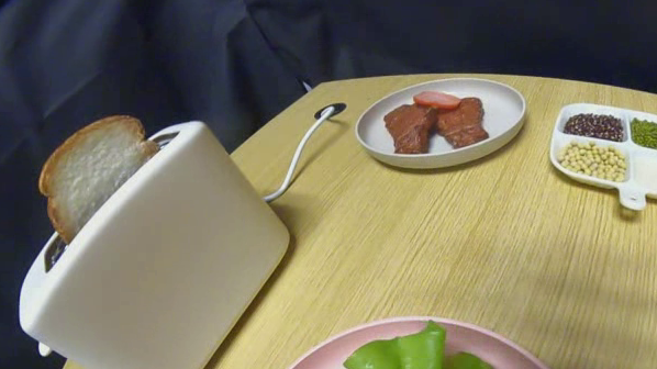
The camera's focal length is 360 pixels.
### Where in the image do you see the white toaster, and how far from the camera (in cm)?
(165, 256), 23.7 centimetres

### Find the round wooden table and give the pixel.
(577, 250)

